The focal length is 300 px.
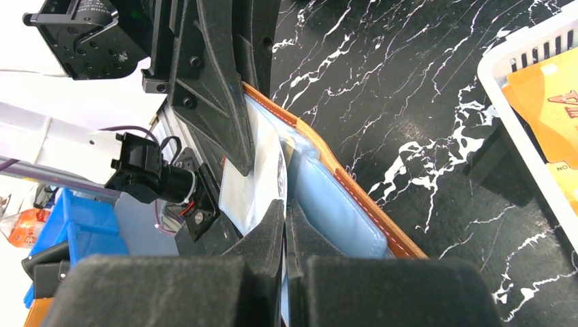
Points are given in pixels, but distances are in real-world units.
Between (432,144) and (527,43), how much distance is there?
0.344ft

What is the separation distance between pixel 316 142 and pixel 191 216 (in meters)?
0.43

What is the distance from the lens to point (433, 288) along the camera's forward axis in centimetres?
3.2

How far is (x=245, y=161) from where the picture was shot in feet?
0.58

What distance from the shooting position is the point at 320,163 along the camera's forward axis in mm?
128

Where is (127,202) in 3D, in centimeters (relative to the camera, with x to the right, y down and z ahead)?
(-39.4, 8.8, 71.6)

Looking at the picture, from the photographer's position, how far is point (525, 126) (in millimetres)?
232

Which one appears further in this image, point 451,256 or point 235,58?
point 451,256

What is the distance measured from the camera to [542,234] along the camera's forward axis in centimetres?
21.3

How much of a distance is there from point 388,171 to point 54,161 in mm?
408

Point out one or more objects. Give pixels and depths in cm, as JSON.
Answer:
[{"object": "basket", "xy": [504, 58], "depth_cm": 23.5}, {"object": "orange card", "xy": [545, 102], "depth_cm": 22.6}]

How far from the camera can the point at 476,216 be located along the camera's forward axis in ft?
0.80

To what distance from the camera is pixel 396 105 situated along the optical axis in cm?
32.5

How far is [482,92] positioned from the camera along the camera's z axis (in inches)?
10.65

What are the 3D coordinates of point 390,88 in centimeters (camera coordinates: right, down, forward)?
(11.5, -8.9, 33.6)

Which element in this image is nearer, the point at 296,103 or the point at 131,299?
the point at 131,299

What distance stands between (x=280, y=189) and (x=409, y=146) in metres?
0.21

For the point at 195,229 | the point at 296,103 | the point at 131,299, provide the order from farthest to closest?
1. the point at 195,229
2. the point at 296,103
3. the point at 131,299
